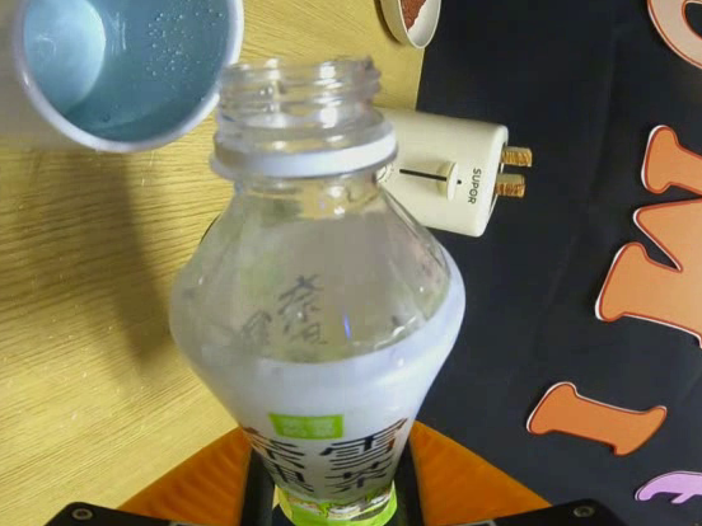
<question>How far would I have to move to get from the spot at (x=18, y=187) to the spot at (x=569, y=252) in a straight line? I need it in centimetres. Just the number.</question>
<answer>66.3</answer>
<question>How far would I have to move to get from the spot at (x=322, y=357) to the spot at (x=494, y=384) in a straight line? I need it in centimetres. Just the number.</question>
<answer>71.8</answer>
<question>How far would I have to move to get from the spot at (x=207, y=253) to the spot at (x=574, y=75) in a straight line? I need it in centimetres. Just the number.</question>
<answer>66.2</answer>
